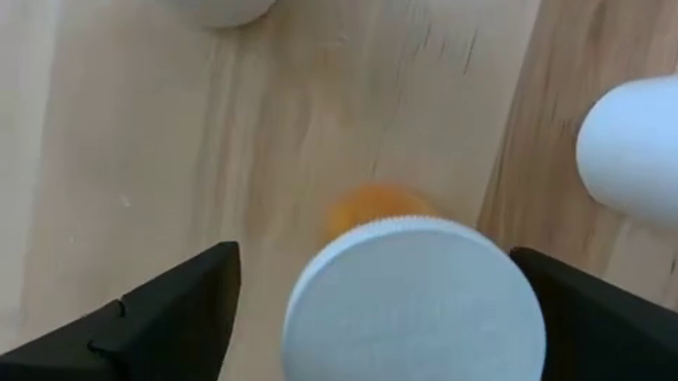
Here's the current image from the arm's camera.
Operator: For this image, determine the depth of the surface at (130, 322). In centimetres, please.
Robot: Close to 7.0 centimetres.
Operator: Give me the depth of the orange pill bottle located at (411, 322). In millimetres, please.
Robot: The depth is 76 millimetres.
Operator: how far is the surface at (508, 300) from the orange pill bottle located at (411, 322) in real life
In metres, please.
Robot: Just about 0.016 metres.
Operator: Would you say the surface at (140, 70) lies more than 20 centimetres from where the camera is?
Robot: No
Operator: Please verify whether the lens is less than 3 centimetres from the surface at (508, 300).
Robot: No
